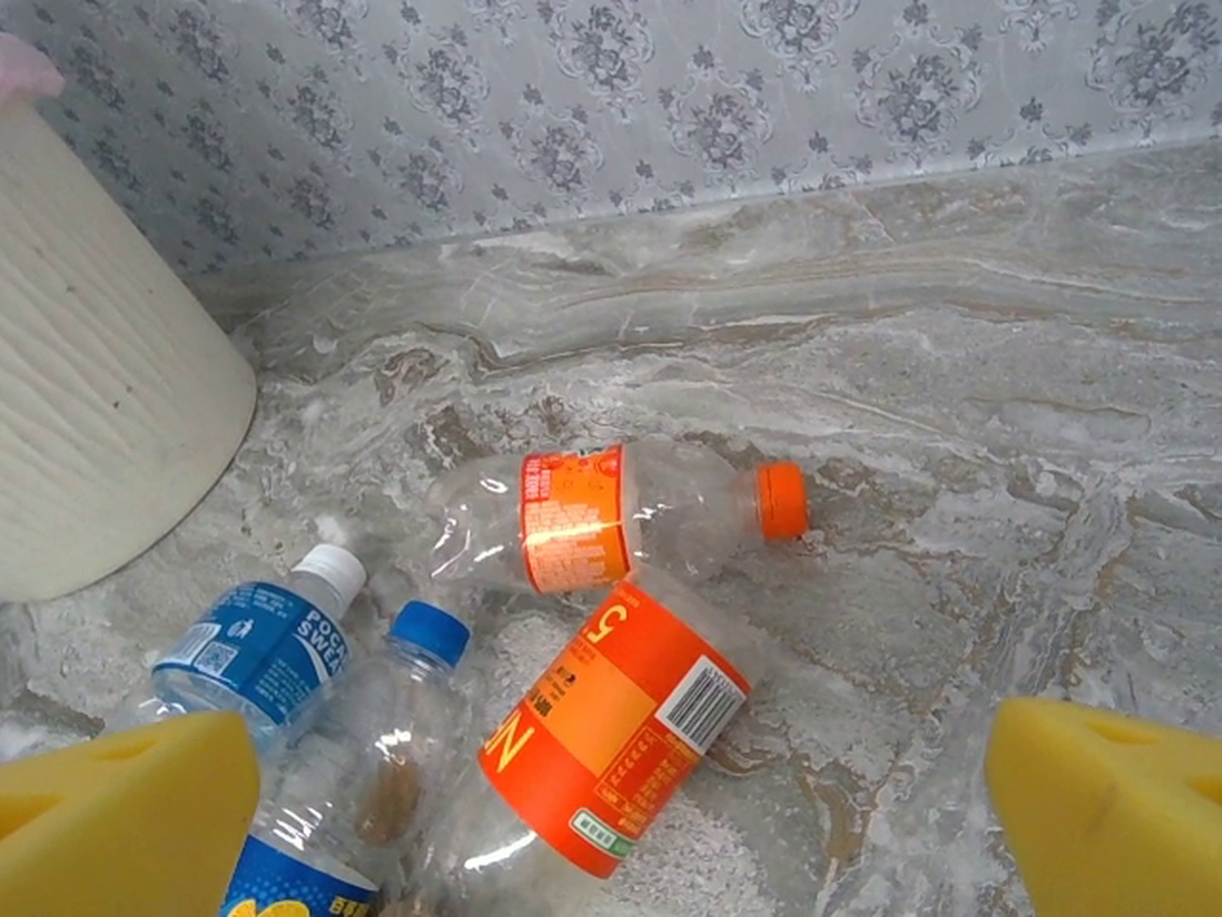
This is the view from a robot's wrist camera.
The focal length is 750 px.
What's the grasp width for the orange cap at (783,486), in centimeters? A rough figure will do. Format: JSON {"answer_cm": 2}
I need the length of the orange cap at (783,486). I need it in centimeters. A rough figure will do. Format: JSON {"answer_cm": 3}
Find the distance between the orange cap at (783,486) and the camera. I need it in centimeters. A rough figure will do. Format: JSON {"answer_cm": 29}
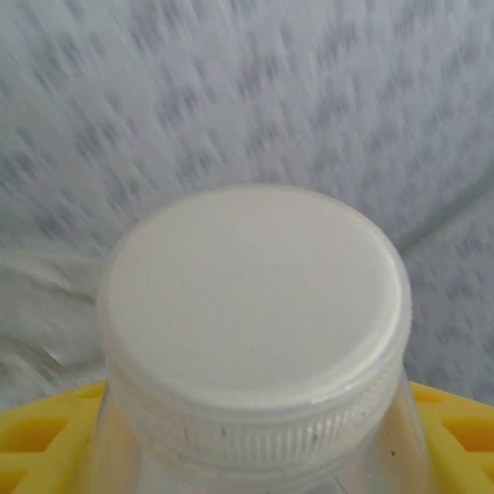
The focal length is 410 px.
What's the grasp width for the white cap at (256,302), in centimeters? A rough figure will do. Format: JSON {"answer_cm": 5}
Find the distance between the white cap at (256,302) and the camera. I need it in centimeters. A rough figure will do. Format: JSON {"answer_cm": 6}
